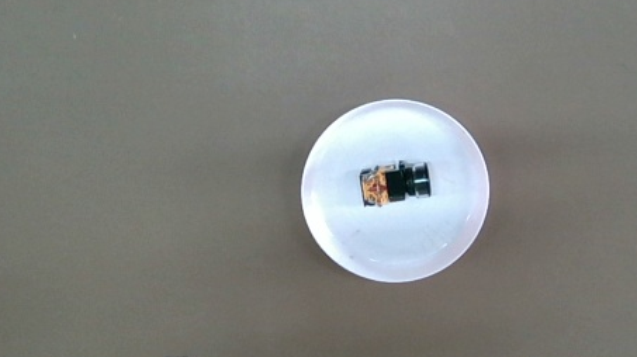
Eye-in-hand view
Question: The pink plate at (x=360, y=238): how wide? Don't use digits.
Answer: Seven inches

